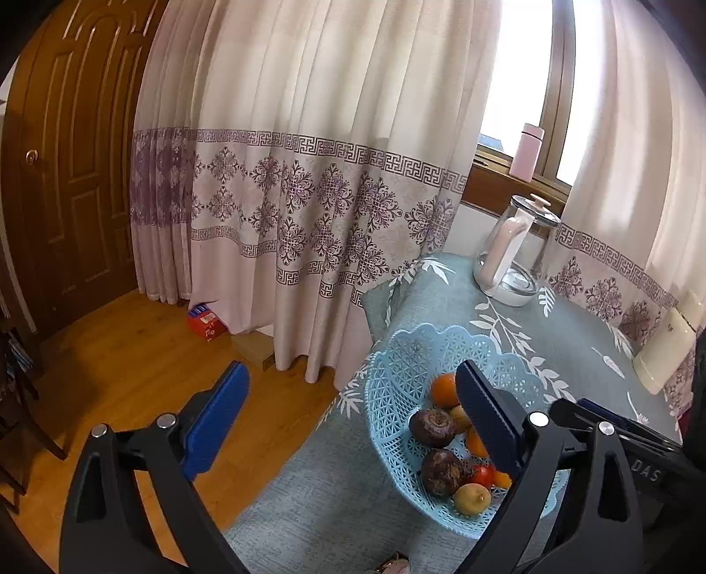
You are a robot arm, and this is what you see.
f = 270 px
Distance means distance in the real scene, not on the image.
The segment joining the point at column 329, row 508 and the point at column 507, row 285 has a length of 0.46 m.
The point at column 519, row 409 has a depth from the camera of 0.07 m.
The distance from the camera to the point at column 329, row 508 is 0.15 m.
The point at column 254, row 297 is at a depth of 1.04 m.
